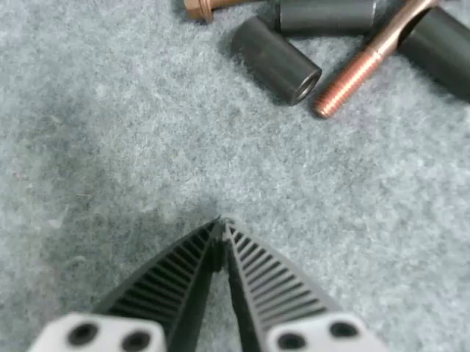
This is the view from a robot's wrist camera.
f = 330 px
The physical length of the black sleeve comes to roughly 37 mm.
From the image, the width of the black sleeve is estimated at 18 mm.
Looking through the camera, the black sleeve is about 124 mm away.
